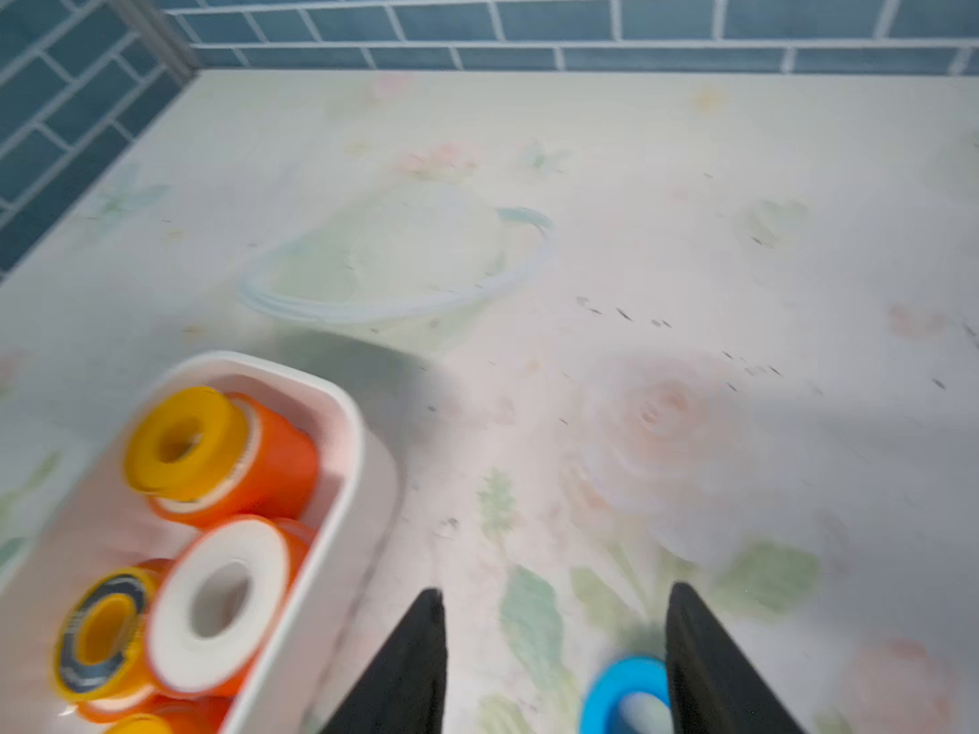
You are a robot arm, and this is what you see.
the blue roll at (x=622, y=687) L/R of the gripper ... Right.
forward gap from the gripper tips along the tool axis to the blue roll at (x=622, y=687) ... 0.05 metres.
hand-cam up/down offset from the gripper's centerline to the blue roll at (x=622, y=687) ... Down: 0.13 metres.
